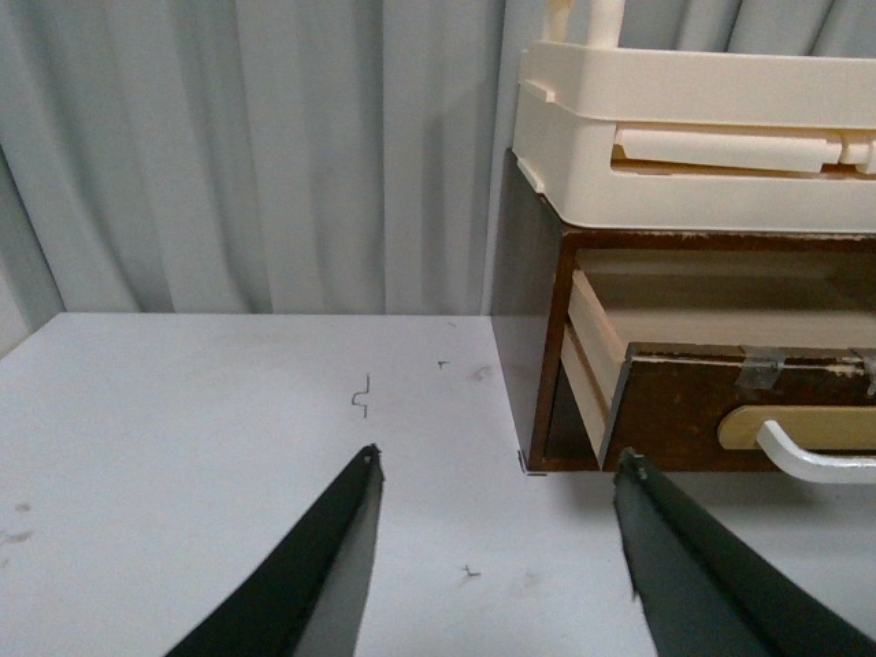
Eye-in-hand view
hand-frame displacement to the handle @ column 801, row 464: 16.1 centimetres right / 10.9 centimetres down / 11.1 centimetres forward
